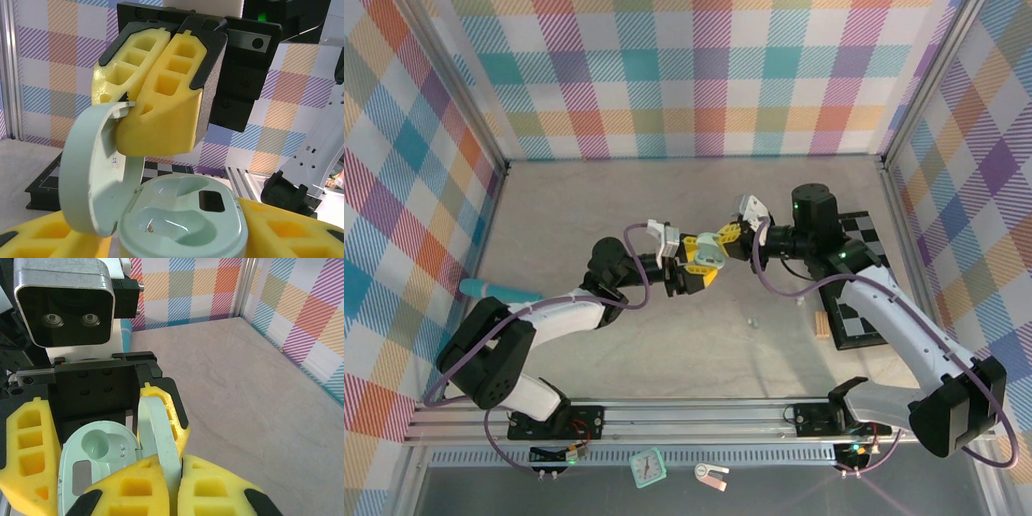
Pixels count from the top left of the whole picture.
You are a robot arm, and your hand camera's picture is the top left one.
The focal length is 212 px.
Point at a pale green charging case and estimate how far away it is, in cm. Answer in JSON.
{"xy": [183, 215], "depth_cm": 7.9}
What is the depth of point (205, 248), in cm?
6.4
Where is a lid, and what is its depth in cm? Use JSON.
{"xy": [86, 172], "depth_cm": 5.6}
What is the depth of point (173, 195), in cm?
9.4
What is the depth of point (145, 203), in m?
0.08
